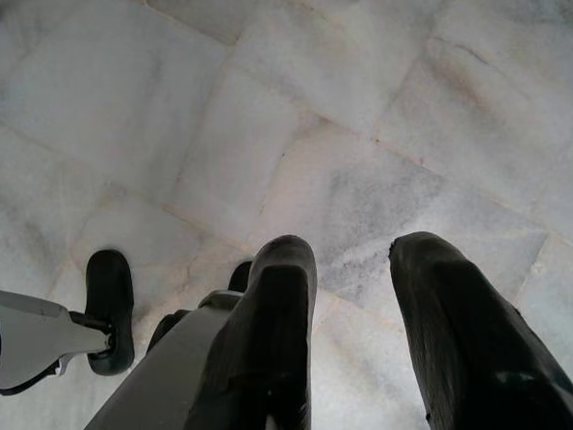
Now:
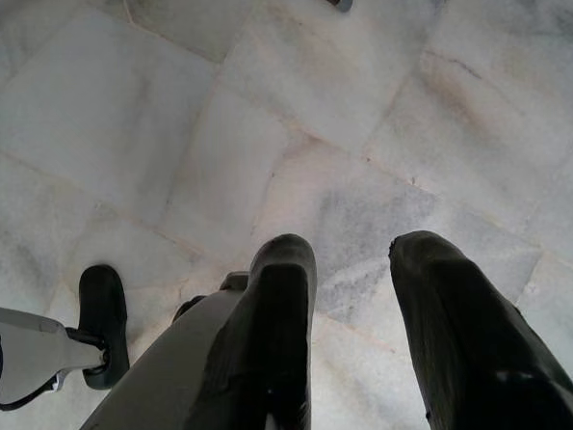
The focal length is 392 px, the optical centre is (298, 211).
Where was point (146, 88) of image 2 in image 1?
[159, 68]
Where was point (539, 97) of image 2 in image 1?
[544, 82]
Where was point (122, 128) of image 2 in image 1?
[134, 107]
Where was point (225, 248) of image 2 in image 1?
[235, 226]
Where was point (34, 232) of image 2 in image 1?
[42, 210]
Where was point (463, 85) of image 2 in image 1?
[470, 69]
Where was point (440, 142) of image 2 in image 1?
[447, 124]
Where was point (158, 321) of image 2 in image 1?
[165, 299]
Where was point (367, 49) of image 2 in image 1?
[376, 34]
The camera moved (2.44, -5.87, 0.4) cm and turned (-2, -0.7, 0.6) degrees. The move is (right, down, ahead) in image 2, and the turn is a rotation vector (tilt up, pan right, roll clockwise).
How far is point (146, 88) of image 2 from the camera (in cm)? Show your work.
Same point in image 1: (159, 68)
Lens distortion: small
Corrected for the turn = (159, 68) rotated by (2, 0.7, -0.6) degrees = (161, 54)
Parallax in y = 54 - 88 = -34 px
Pixels from centre = 54 - 211 = -157 px
Depth = (focal length * move down - pixels from centre * move ahead) / parallax = (392 * (-5.87) - (-157) * 0.4) / (-34) = (-2301.04 - (-62.8)) / (-34) = -2238.24 / (-34) = 65.8 cm
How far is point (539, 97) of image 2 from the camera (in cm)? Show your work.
Same point in image 1: (544, 82)
Lens distortion: small
Corrected for the turn = (544, 82) rotated by (2, 0.7, -0.6) degrees = (552, 63)
Parallax in y = 63 - 97 = -34 px
Pixels from centre = 63 - 211 = -148 px
Depth = (focal length * move down - pixels from centre * move ahead) / parallax = (392 * (-5.87) - (-148) * 0.4) / (-34) = (-2301.04 - (-59.2)) / (-34) = -2241.84 / (-34) = 65.9 cm
